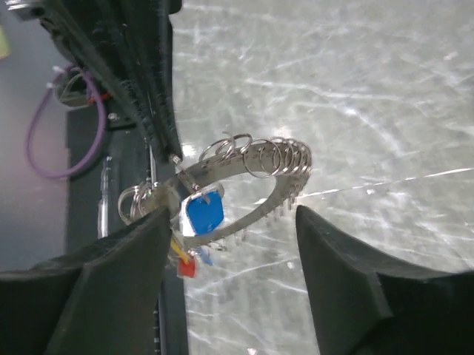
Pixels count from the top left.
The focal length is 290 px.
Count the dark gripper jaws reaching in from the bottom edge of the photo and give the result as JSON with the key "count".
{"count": 2}
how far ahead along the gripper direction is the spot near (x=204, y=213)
0.5 cm
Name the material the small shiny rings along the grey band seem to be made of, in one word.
Metal
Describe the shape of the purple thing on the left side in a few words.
A thin, curved loop
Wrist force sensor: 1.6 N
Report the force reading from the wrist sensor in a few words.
1.6 N
